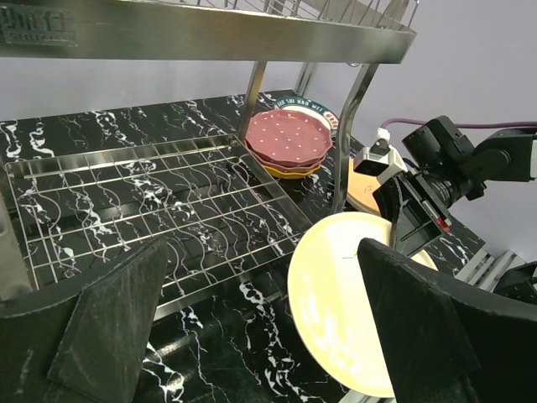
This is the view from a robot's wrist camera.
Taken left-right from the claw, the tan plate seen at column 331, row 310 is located 74 millimeters right.
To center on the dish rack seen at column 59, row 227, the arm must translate left.
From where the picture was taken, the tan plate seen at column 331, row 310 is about 388 millimeters away.
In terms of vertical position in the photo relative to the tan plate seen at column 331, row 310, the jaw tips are further up.
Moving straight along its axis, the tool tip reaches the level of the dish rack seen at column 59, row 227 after 200 millimeters.
